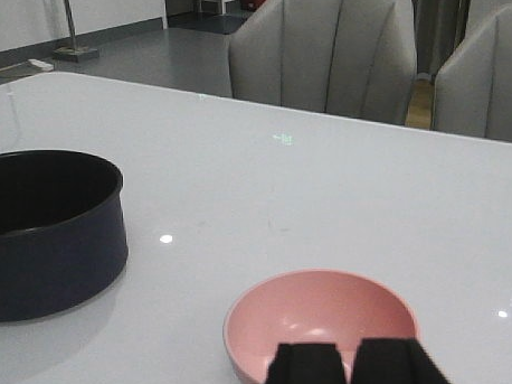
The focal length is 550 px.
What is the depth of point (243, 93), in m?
1.398
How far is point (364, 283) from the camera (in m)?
0.432
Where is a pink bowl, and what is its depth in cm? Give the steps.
Position in the image: (312, 306)
Edge pixels: (225, 339), (411, 310)
Size in the image = √((411 - 225)² + (339 - 310)²) = 188 px
Real size ≈ 13.5 cm
Distance from the camera = focal length · real size / size in the image = 550 · 13.5 / 188 = 39.5 cm
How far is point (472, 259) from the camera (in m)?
0.573
